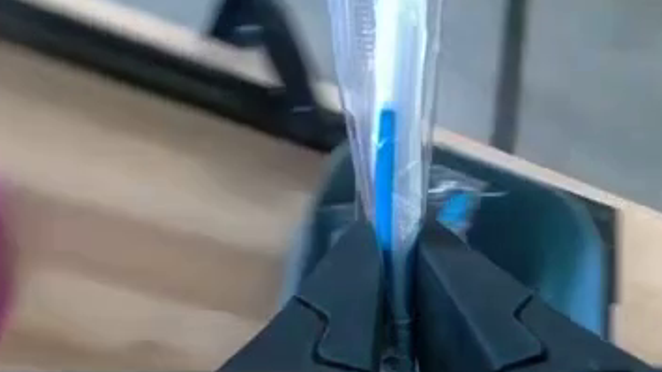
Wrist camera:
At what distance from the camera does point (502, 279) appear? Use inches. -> Its depth is about 3 inches.
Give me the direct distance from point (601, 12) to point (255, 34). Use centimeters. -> It's about 191 centimeters.
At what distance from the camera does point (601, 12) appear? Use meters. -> Roughly 1.92 meters from the viewpoint.
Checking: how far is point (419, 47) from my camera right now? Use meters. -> Roughly 0.10 meters from the viewpoint.
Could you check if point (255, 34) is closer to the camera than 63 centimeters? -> Yes
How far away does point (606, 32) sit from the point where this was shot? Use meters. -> That's 1.90 meters.
